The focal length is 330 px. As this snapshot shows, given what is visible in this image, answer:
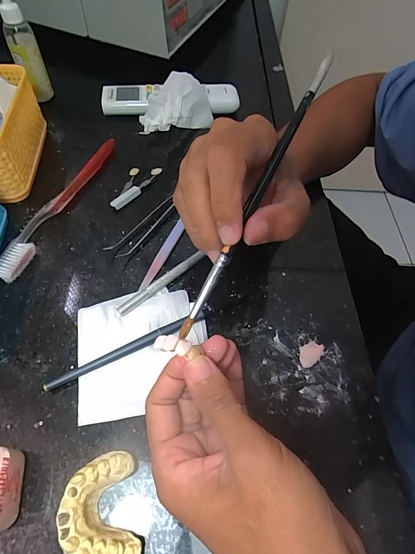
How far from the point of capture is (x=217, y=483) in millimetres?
154

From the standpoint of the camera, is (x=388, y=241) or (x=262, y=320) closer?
(x=262, y=320)

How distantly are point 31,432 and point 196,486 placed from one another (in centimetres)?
12.5

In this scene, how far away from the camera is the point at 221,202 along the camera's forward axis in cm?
16.7

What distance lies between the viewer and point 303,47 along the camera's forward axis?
1003mm

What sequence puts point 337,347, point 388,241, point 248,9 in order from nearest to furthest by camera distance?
1. point 337,347
2. point 248,9
3. point 388,241

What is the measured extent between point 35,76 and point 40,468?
0.44 meters

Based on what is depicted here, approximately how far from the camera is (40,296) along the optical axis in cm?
26.7

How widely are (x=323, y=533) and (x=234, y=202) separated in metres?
0.15

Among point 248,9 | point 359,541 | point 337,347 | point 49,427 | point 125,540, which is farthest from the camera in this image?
point 248,9

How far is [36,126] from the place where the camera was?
0.34 metres

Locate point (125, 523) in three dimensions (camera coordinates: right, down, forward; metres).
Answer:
(-0.048, 0.143, 0.192)

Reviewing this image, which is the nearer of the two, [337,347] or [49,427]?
[49,427]

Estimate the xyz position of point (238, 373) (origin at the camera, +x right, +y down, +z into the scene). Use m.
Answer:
(0.021, 0.065, 0.222)

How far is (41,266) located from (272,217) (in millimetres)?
205

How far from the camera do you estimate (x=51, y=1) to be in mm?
468

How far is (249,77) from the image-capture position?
0.73 m

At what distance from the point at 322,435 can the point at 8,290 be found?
0.26m

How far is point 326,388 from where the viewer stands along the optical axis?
0.781 ft

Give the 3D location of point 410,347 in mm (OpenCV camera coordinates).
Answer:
(268, 93, 435)

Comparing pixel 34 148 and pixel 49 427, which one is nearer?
pixel 49 427

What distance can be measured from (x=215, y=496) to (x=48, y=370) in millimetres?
150

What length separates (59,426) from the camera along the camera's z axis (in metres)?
0.22
